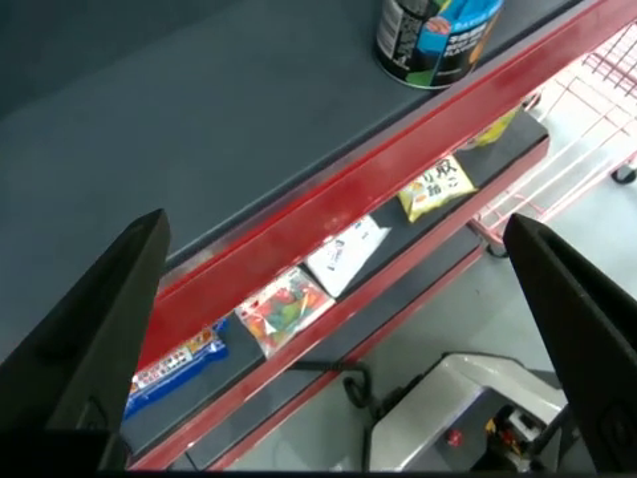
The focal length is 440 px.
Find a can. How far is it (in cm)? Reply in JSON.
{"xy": [433, 33], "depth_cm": 23.8}
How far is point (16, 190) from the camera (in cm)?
23.2
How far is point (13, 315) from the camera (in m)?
0.203
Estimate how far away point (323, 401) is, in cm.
104.6
